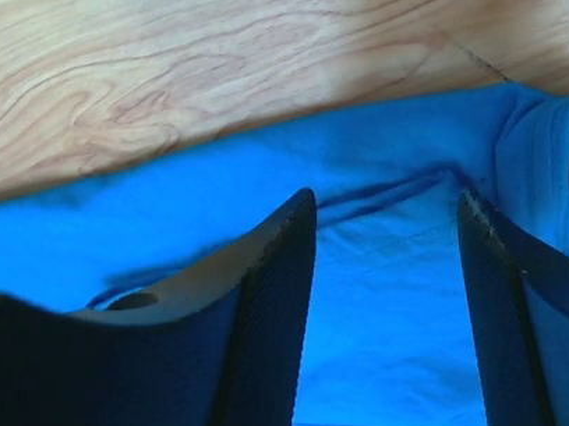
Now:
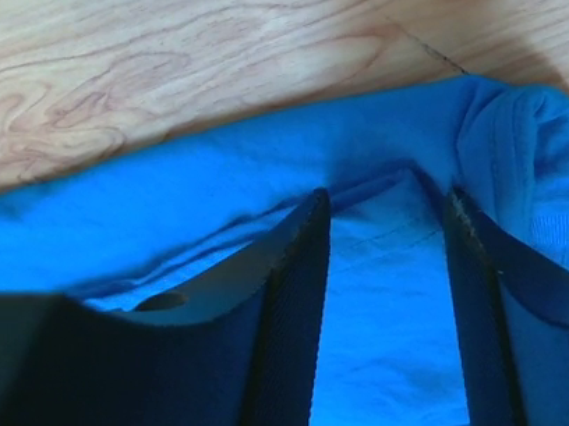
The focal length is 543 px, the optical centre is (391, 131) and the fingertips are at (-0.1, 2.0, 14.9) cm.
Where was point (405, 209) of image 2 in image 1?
[446, 208]
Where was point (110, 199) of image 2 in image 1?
[164, 193]
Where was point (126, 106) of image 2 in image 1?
[183, 105]
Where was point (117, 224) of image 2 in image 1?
[169, 217]
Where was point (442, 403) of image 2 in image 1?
[473, 403]
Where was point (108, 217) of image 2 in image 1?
[160, 210]
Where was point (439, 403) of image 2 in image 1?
[471, 403]
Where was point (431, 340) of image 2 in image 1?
[463, 339]
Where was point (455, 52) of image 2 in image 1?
[499, 60]
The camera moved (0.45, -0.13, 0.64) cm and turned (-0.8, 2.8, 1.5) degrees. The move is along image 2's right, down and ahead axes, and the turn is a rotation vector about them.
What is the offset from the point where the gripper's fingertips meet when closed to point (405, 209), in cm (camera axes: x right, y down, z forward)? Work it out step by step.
Same point in image 1: (446, 208)
Lens distortion: small
Corrected for the turn = (446, 208) rotated by (0.8, -2.8, -1.5) degrees = (421, 199)
Parallax in x = 421 - 405 = 16 px
Pixels from centre = 421 - 391 = 30 px
Depth = (focal length × move right - pixels from centre × move ahead) / parallax = (543 × 0.45 - 30 × 0.64) / 16 = (244.35 - 19.2) / 16 = 225.15 / 16 = 14.1 cm
Right of the camera = (x - centre x) × depth / focal length = (405 - 391) × 14.1 / 543 = 0.4 cm
Down from the camera = (y - centre y) × depth / focal length = (209 - 131) × 14.1 / 543 = 2.0 cm
Offset = (right, down, depth) - fingertips = (0.4, 2.0, 14.1) - (-0.1, 2.0, 14.9) = (0.5, 0.0, -0.8) cm
Would closing now pinch that exact spot? yes
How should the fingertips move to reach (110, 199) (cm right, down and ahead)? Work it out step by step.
Same point in image 1: (164, 193)
Lens distortion: small
Corrected for the turn = (164, 193) rotated by (0.8, -2.8, -1.5) degrees = (134, 193)
Parallax in x = 134 - 110 = 24 px
Pixels from centre = 134 - 391 = -257 px
Depth = (focal length × move right - pixels from centre × move ahead) / parallax = (543 × 0.45 - (-257) × 0.64) / 24 = (244.35 - (-164.48)) / 24 = 408.83 / 24 = 17.0 cm
Right of the camera = (x - centre x) × depth / focal length = (110 - 391) × 17.0 / 543 = -8.8 cm
Down from the camera = (y - centre y) × depth / focal length = (199 - 131) × 17.0 / 543 = 2.1 cm
Offset = (right, down, depth) - fingertips = (-8.8, 2.1, 17.0) - (-0.1, 2.0, 14.9) = (-8.7, 0.1, 2.1) cm
Would closing now pinch that exact spot? no
